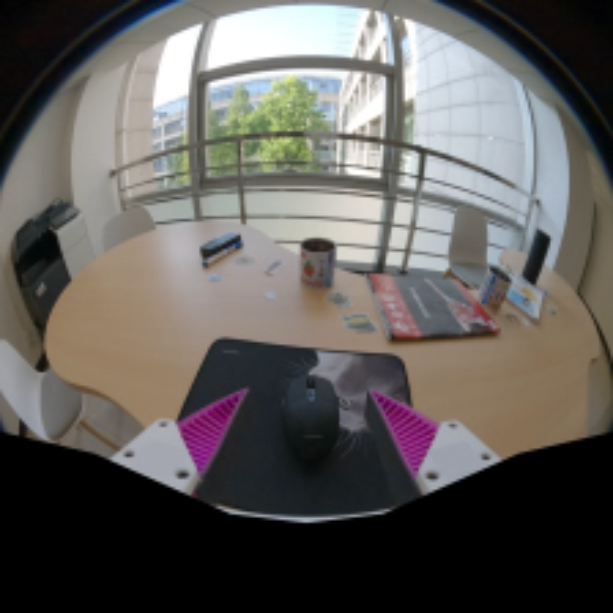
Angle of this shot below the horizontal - 38°
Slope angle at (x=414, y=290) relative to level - 1°
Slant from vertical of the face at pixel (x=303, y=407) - 76°
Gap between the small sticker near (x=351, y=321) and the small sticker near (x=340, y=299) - 3.7 cm
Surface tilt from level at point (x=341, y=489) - 0°
